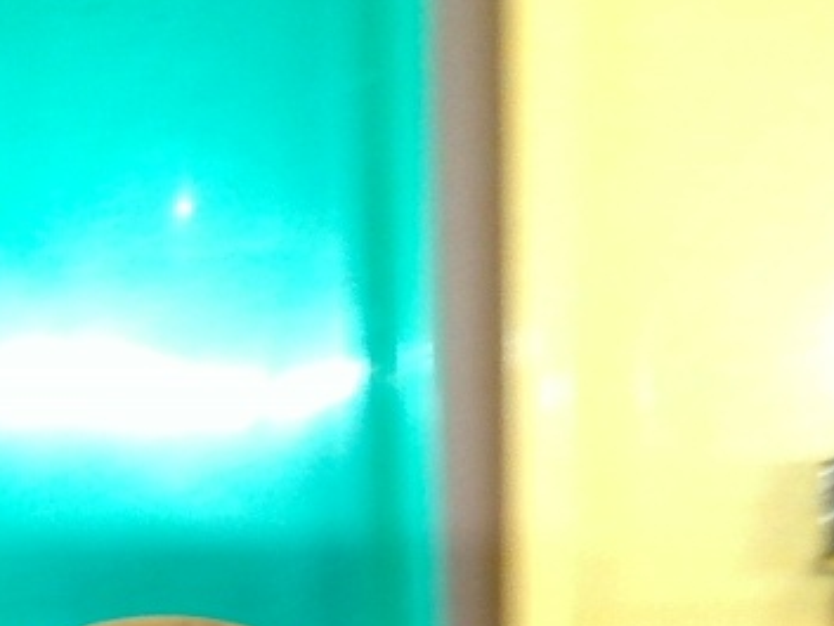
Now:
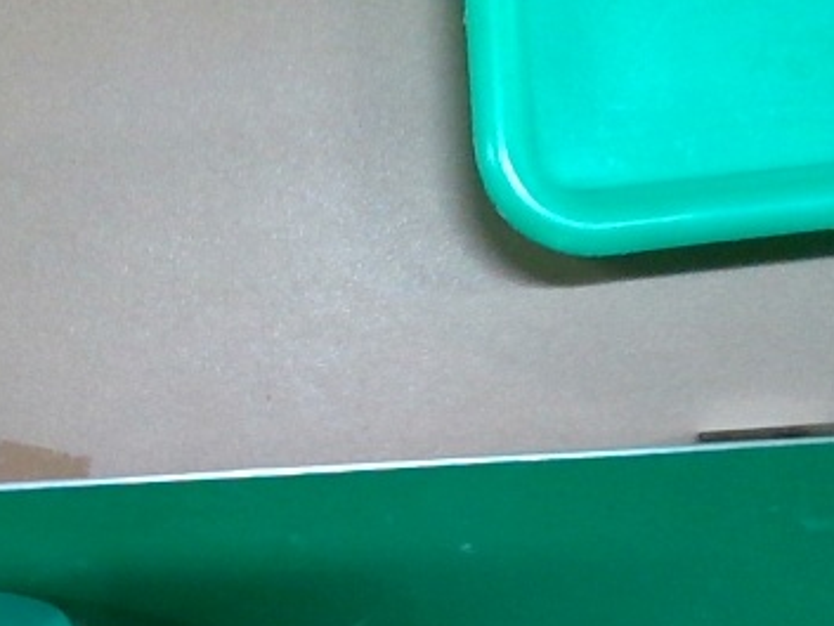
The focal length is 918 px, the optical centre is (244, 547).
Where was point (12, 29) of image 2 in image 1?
out of view
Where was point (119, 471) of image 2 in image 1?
out of view
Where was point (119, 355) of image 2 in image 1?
out of view
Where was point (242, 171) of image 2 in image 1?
out of view
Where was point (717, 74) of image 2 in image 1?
out of view
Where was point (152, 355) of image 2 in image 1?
out of view
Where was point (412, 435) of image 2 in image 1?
out of view
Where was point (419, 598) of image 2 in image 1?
out of view
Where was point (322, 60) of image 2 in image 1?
out of view
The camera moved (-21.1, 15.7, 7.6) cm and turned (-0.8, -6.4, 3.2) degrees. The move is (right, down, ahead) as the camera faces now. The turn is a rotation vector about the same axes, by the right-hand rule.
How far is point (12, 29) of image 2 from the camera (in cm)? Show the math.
In image 1: out of view, so can't triangulate
Depth by eye: about 25.3 cm
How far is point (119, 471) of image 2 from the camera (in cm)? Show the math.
In image 1: out of view, so can't triangulate
Depth by eye: about 26.5 cm
